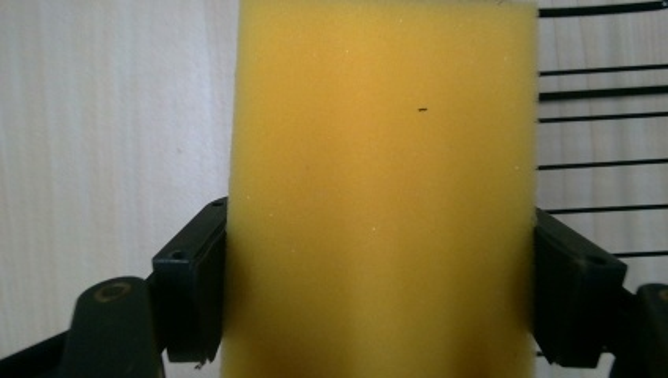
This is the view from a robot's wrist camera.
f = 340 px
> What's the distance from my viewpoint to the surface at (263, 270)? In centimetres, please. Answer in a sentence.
Seen from the camera, the surface at (263, 270) lies at a depth of 6.5 centimetres.
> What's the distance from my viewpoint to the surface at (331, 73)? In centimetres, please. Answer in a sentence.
Seen from the camera, the surface at (331, 73) lies at a depth of 6.4 centimetres.
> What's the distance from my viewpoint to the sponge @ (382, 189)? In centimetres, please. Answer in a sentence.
Seen from the camera, the sponge @ (382, 189) lies at a depth of 6.3 centimetres.
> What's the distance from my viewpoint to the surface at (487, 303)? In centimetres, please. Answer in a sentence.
Seen from the camera, the surface at (487, 303) lies at a depth of 6.5 centimetres.
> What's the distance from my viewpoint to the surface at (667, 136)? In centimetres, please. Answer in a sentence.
Seen from the camera, the surface at (667, 136) lies at a depth of 16.4 centimetres.
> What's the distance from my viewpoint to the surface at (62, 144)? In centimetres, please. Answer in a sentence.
Seen from the camera, the surface at (62, 144) lies at a depth of 16.8 centimetres.
